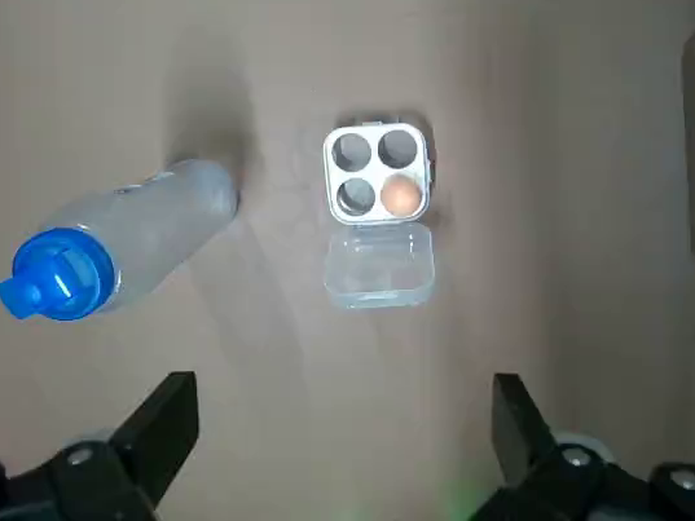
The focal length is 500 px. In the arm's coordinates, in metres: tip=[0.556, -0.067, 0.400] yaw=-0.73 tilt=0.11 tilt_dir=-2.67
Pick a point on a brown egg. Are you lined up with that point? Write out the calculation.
Brown egg: pixel (400, 191)
Spot straight below the gripper: (387, 184)
Gap right in the picture: about 0.013 m
Gap up in the picture: about -0.006 m
Picture right, in the arm's axes = (cos(yaw), sin(yaw)) = (cos(-0.73), sin(-0.73)) = (0.745, -0.667)
Picture up, in the arm's axes = (-sin(yaw), cos(yaw)) = (0.667, 0.745)
Move = gap right * picture right + gap up * picture up = 0.013 * (0.745, -0.667) + (-0.006) * (0.667, 0.745) = (0.006, -0.013) m
Goal = tip + move = (0.556, -0.067) + (0.006, -0.013) = (0.562, -0.080) m
Distance to move = sqrt(0.006^2 + (-0.013)^2) = 0.014 m
Lined up (within 0.02 m)? 0.014 < 0.02, so yes
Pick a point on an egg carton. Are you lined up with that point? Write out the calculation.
Egg carton: pixel (365, 153)
Spot straight below the gripper: (387, 184)
Gap right in the picture: about -0.023 m
Gap up in the picture: about 0.030 m
Picture right, in the arm's axes = (cos(yaw), sin(yaw)) = (cos(-0.73), sin(-0.73)) = (0.745, -0.667)
Picture up, in the arm's axes = (-sin(yaw), cos(yaw)) = (0.667, 0.745)
Move = gap right * picture right + gap up * picture up = -0.023 * (0.745, -0.667) + 0.030 * (0.667, 0.745) = (0.003, 0.038) m
Goal = tip + move = (0.556, -0.067) + (0.003, 0.038) = (0.559, -0.029) m
Distance to move = sqrt(0.003^2 + 0.038^2) = 0.038 m
Lined up (within 0.02 m)? 0.038 >= 0.02, so no
